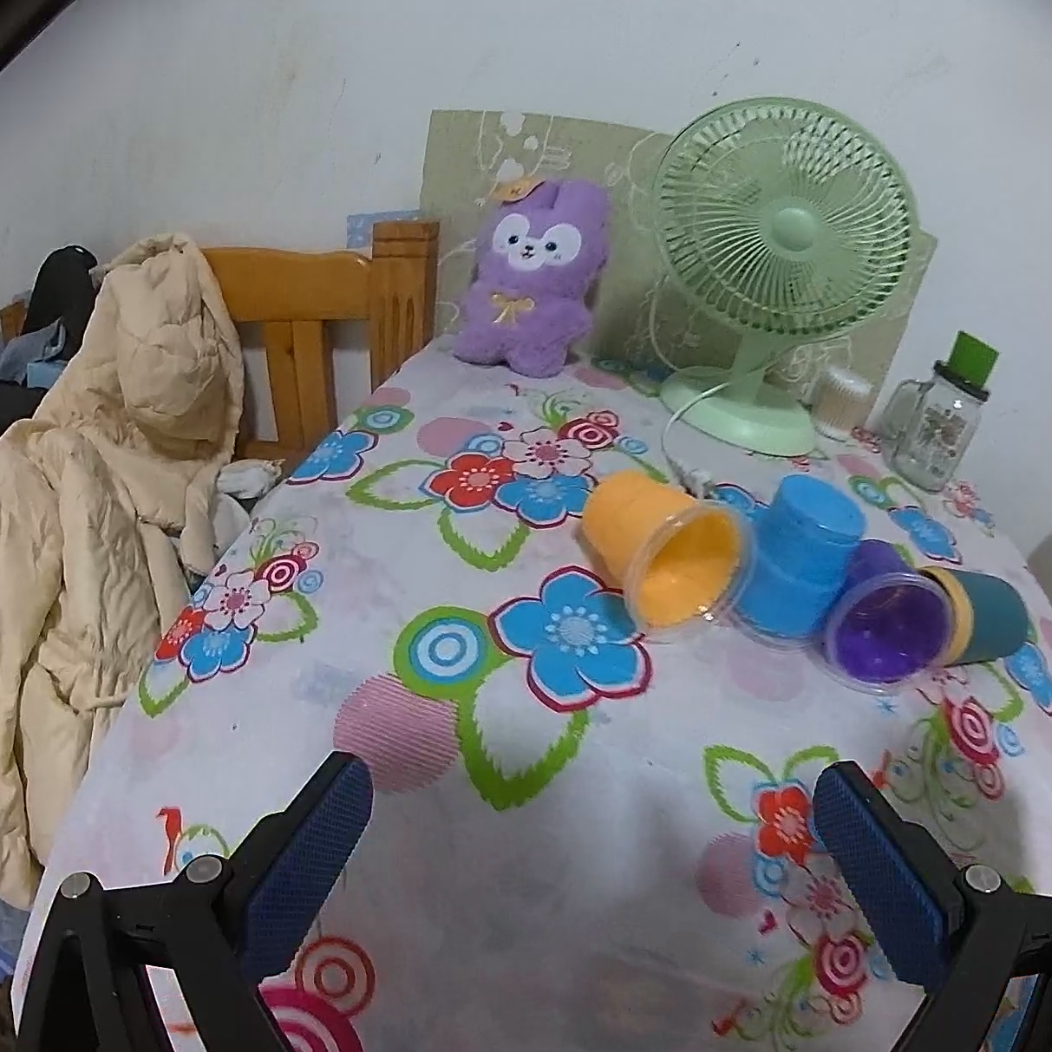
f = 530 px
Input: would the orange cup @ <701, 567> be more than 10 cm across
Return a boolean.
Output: false
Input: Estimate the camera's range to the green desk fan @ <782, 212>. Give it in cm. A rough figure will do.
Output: 29 cm
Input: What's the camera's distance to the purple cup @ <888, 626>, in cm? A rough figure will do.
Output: 30 cm
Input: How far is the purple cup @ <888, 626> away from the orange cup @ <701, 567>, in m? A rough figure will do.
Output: 0.13 m
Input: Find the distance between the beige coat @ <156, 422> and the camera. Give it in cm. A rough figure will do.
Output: 43 cm
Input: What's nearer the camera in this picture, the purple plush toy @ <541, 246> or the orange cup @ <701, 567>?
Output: the orange cup
